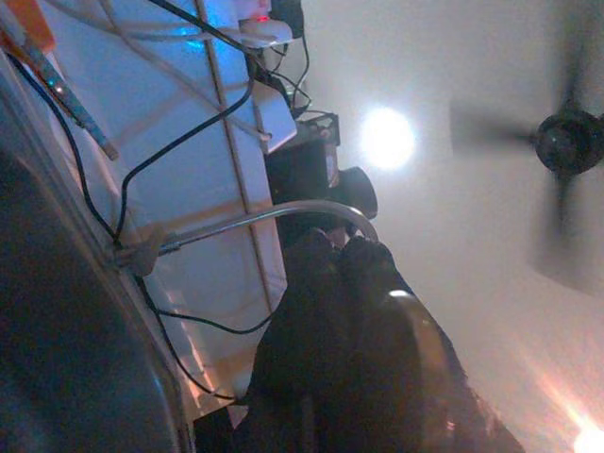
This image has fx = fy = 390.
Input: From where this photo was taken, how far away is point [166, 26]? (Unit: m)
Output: 0.403 metres
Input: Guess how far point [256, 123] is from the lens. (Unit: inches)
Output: 19.2 inches
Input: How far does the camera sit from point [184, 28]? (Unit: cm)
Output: 41.1 centimetres
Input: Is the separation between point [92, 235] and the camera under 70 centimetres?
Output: yes
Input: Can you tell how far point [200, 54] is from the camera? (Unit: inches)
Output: 17.0 inches
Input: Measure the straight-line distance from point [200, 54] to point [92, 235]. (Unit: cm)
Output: 24.3 centimetres
